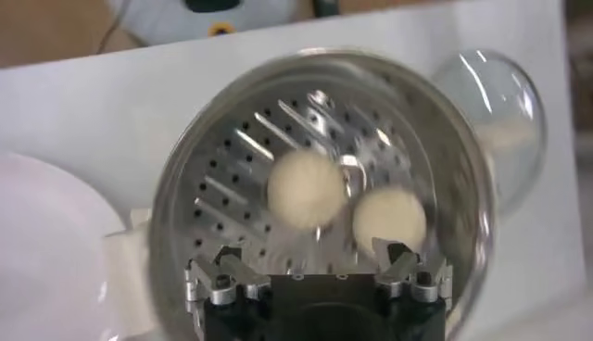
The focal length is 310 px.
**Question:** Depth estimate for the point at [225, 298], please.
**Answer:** About 14.3 cm

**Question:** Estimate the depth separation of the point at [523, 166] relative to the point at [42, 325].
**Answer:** About 18.5 cm

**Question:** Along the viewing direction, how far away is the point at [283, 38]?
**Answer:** About 42.9 cm

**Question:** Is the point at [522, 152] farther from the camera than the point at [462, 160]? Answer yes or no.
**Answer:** Yes

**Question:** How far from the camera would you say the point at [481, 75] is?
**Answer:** About 52.3 cm

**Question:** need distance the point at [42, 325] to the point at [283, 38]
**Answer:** About 48.7 cm

